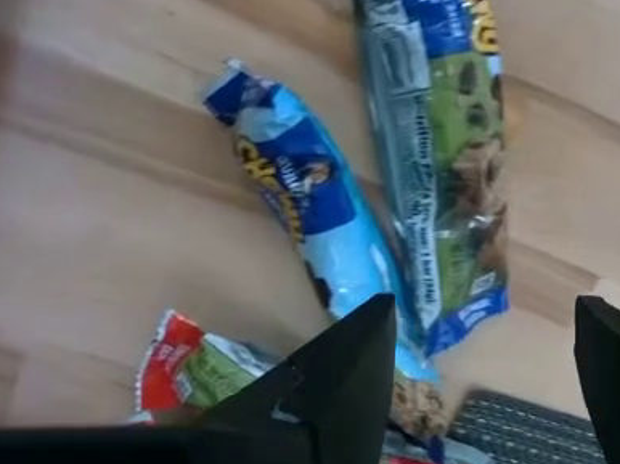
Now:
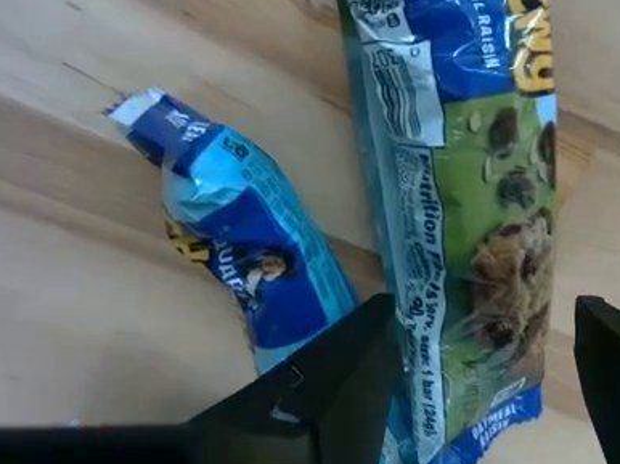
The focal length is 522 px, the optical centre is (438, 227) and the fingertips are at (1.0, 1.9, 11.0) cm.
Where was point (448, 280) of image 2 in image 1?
[438, 183]
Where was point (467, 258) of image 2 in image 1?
[449, 164]
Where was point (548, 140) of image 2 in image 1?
[497, 86]
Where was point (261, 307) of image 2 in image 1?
[312, 204]
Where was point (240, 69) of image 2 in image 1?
[283, 53]
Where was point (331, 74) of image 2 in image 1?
[345, 55]
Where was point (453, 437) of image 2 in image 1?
[446, 313]
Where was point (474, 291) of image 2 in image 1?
[455, 191]
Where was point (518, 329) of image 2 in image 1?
[486, 222]
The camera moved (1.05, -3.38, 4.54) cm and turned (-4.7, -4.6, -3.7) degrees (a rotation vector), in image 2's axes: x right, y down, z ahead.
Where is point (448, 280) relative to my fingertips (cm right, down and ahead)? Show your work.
Same point in image 1: (438, 183)
Lens distortion: small
Without the rotation = (438, 183) rotated by (4.7, 4.6, 3.7) degrees = (484, 141)
Disparity in y = 141 - 280 = -139 px
Pixels from centre = 141 - 227 = -86 px
Depth = (focal length * move down - pixels from centre * move ahead) / disparity = (522 * (-3.38) - (-86) * 4.54) / (-139) = (-1764.36 - (-390.44)) / (-139) = -1373.92 / (-139) = 9.9 cm
Right of the camera = (x - centre x) * depth / focal length = (448 - 438) * 9.9 / 522 = 0.2 cm
Down from the camera = (y - centre y) * depth / focal length = (280 - 227) * 9.9 / 522 = 1.0 cm
From the fingertips = (right, down, depth) - fingertips = (0.2, 1.0, 9.9) - (1.0, 1.9, 11.0) = (-0.8, -0.9, -1.1) cm
Between the fingers? maybe
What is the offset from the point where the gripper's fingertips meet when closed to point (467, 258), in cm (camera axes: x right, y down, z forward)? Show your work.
Same point in image 1: (449, 164)
Lens distortion: small
Without the rotation = (449, 164) rotated by (4.7, 4.6, 3.7) degrees = (497, 122)
Disparity in y = 122 - 258 = -136 px
Pixels from centre = 122 - 227 = -105 px
Depth = (focal length * move down - pixels from centre * move ahead) / disparity = (522 * (-3.38) - (-105) * 4.54) / (-136) = (-1764.36 - (-476.7)) / (-136) = -1287.66 / (-136) = 9.5 cm
Right of the camera = (x - centre x) * depth / focal length = (467 - 438) * 9.5 / 522 = 0.5 cm
Down from the camera = (y - centre y) * depth / focal length = (258 - 227) * 9.5 / 522 = 0.6 cm
From the fingertips = (right, down, depth) - fingertips = (0.5, 0.6, 9.5) - (1.0, 1.9, 11.0) = (-0.5, -1.3, -1.5) cm
Between the fingers? maybe
